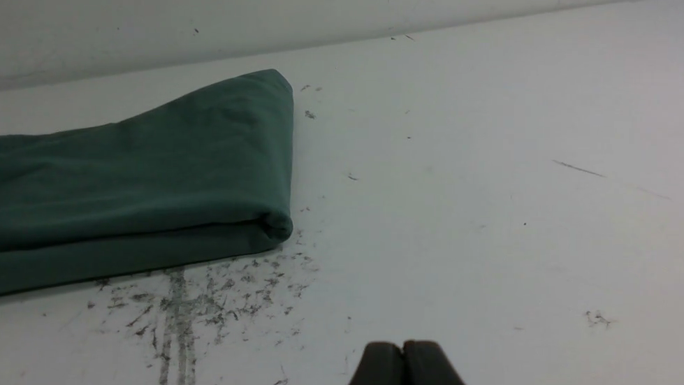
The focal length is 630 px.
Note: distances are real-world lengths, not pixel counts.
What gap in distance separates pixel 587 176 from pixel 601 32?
12.72 inches

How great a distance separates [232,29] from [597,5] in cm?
47.0

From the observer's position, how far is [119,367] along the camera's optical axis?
1.201 ft

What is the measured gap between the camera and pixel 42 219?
0.474m

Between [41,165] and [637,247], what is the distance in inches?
18.77

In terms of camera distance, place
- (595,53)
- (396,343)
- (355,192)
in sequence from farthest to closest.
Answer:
1. (595,53)
2. (355,192)
3. (396,343)

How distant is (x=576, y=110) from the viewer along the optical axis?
57.2 cm

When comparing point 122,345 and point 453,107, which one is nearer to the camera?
point 122,345

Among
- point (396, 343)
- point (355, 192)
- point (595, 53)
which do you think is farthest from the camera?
point (595, 53)

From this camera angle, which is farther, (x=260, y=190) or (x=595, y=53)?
(x=595, y=53)

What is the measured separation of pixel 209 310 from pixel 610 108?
0.396 meters

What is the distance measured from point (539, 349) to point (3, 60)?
753mm

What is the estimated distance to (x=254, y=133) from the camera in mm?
542

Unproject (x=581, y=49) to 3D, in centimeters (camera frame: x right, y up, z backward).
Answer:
(26.4, 15.8, -69.3)

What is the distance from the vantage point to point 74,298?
0.428 m

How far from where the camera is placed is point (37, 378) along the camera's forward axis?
1.206 feet

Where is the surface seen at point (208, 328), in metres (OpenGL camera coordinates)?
(-0.080, -0.082, -0.383)

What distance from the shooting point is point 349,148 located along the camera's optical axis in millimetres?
564

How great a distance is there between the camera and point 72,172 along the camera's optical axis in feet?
1.788

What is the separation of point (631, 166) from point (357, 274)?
238 mm

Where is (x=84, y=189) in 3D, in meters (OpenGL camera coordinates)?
(-0.204, 0.002, -0.521)

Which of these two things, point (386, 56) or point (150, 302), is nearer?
point (150, 302)

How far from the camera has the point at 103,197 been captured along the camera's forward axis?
498 millimetres
